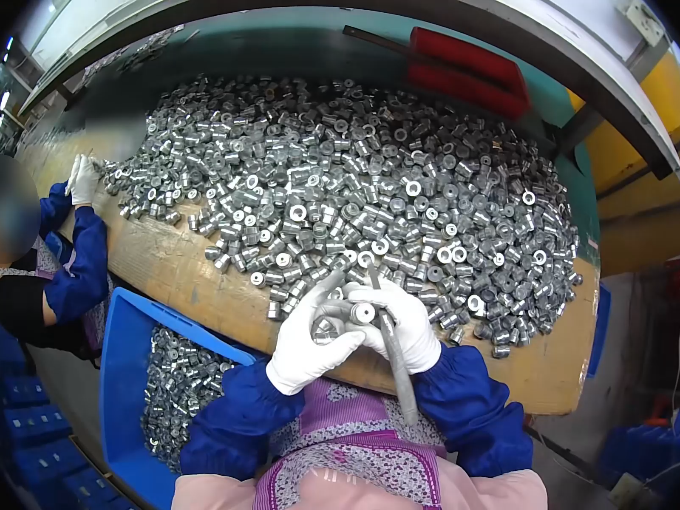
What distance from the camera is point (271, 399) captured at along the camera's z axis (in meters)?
0.26

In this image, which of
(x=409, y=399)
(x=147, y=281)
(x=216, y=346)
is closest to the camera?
(x=409, y=399)

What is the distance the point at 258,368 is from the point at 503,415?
0.33 m

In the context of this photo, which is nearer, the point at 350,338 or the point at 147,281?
the point at 350,338

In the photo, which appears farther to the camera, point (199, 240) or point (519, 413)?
point (199, 240)

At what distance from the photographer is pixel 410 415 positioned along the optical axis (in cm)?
22.8

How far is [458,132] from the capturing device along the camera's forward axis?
399mm

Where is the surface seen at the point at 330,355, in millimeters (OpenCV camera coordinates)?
(-10, 101, 249)

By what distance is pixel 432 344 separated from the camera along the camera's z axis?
0.924 ft

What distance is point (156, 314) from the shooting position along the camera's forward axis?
0.37 meters

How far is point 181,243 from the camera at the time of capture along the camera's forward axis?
409 mm

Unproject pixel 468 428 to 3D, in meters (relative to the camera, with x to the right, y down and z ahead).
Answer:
(0.174, 0.233, 0.262)

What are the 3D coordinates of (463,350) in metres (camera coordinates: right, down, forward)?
(0.167, 0.129, 0.308)

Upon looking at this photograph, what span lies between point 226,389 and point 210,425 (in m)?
0.06

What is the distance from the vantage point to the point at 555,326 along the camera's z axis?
1.120 ft

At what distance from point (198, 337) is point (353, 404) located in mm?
282

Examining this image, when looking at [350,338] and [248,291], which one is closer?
[350,338]

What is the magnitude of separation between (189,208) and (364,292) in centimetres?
36.6

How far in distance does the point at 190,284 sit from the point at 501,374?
551 millimetres

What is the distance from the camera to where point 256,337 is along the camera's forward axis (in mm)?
371

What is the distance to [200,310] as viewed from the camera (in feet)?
1.24

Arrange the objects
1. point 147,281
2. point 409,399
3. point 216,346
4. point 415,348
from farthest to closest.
point 147,281
point 216,346
point 415,348
point 409,399

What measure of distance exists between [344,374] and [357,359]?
0.03 m
